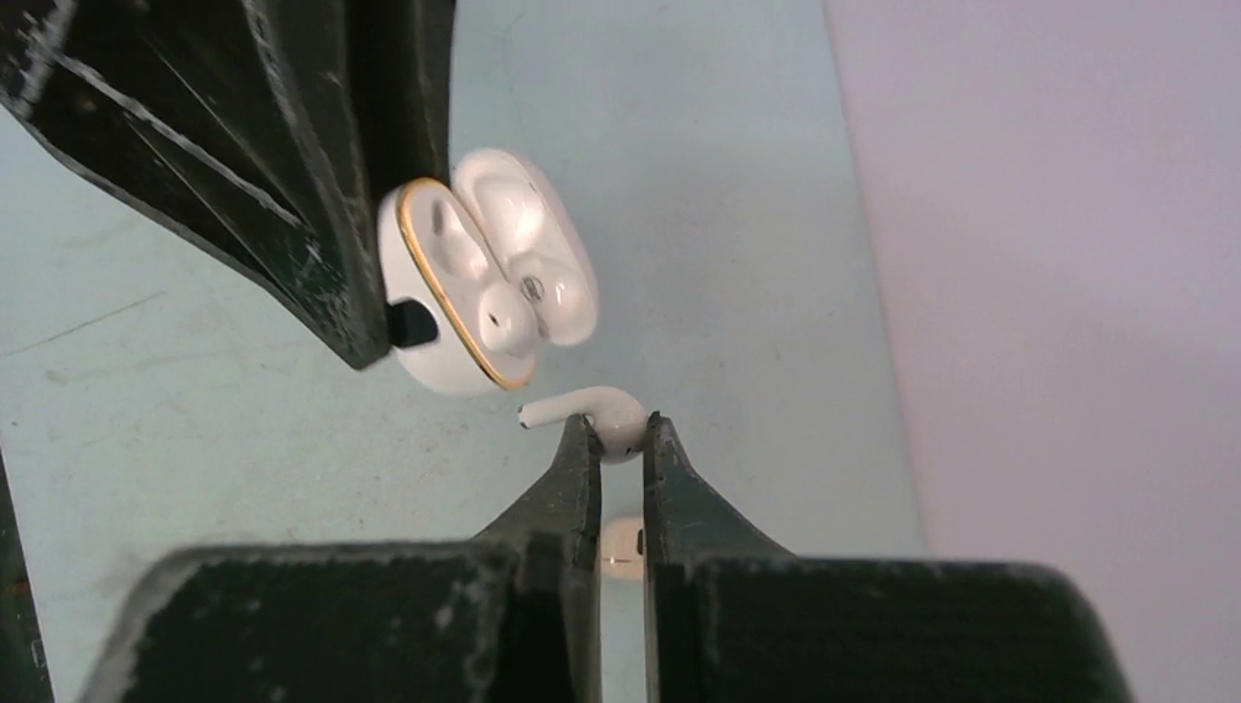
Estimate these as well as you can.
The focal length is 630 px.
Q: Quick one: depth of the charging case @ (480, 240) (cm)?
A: 15.0 centimetres
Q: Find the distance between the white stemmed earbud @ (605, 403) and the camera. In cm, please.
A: 14.2 centimetres
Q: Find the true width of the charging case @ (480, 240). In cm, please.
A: 4.9 centimetres
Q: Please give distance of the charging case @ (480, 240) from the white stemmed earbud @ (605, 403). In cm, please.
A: 4.9 centimetres
